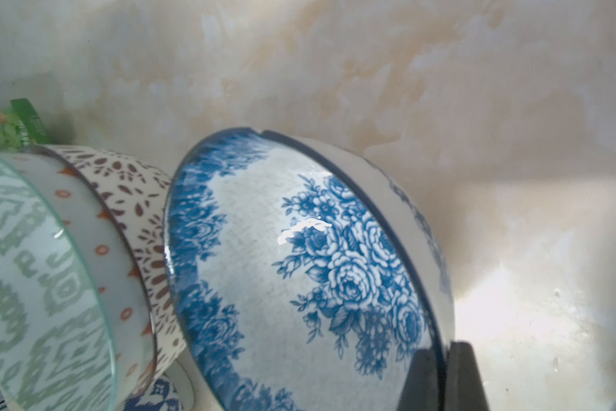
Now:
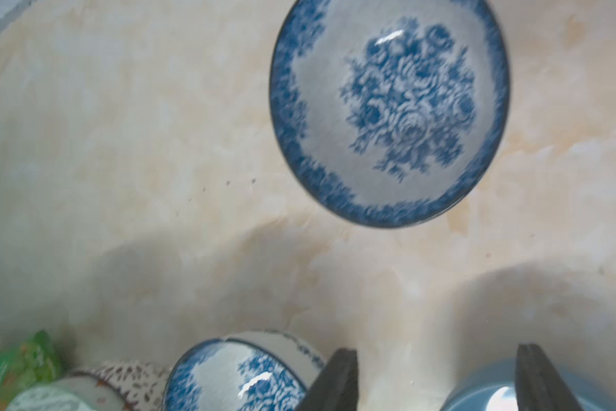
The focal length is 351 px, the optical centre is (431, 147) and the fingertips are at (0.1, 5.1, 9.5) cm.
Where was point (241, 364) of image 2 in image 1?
[288, 200]
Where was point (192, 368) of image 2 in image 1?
[209, 179]
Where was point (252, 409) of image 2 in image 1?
[297, 265]
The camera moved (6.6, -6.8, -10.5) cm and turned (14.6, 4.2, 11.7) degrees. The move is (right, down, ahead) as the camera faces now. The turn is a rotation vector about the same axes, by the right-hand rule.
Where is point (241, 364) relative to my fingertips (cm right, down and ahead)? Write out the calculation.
In image 1: (288, 200)
Lens distortion: small, but non-square pixels can throw off triangulation
Estimated depth ≈ 21.0 cm
Right of the camera ≈ -11.4 cm
Down from the camera ≈ 12.1 cm
Offset = (right, down, depth) − fingertips = (-11.4, 12.1, 21.0) − (0.1, 5.1, 9.5) = (-11.5, 7.0, 11.5) cm
Would closing now pinch that exact spot? no
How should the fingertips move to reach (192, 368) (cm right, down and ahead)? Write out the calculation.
In image 1: (209, 179)
Lens distortion: small, but non-square pixels can throw off triangulation
Estimated depth ≈ 19.8 cm
Right of the camera ≈ -13.6 cm
Down from the camera ≈ 11.6 cm
Offset = (right, down, depth) − fingertips = (-13.6, 11.6, 19.8) − (0.1, 5.1, 9.5) = (-13.7, 6.5, 10.3) cm
Would closing now pinch that exact spot? no
